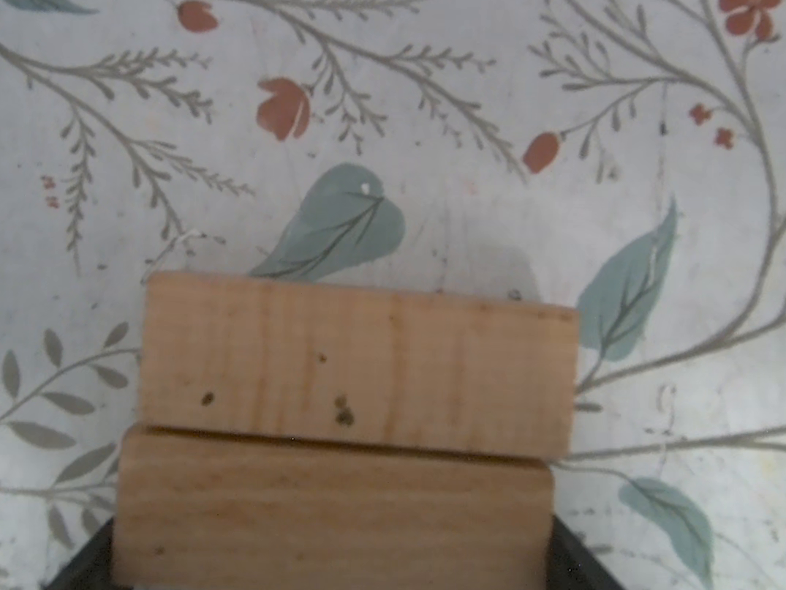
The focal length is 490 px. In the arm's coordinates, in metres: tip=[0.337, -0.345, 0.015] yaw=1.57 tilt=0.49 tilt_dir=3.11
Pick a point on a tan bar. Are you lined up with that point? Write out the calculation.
Tan bar: pixel (333, 523)
Where the gripper would land: (324, 547)
Offset right in the picture: about 0.001 m
Offset up in the picture: about 0.008 m
Picture right, in the arm's axes = (cos(yaw), sin(yaw)) = (cos(1.57), sin(1.57)) = (0.001, 1.000)
Picture up, in the arm's axes = (-sin(yaw), cos(yaw)) = (-1.000, 0.001)
Move = offset right * picture right + offset up * picture up = 0.001 * (0.001, 1.000) + 0.008 * (-1.000, 0.001) = (-0.008, 0.001) m
New position = tip + move = (0.337, -0.345) + (-0.008, 0.001) = (0.329, -0.344) m
Length of the move = sqrt((-0.008)^2 + 0.001^2) = 0.008 m
Lined up (within 0.02 m)? 0.008 < 0.02, so yes
